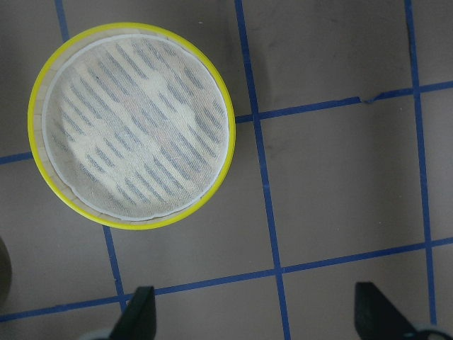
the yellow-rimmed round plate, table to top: 11.4 cm
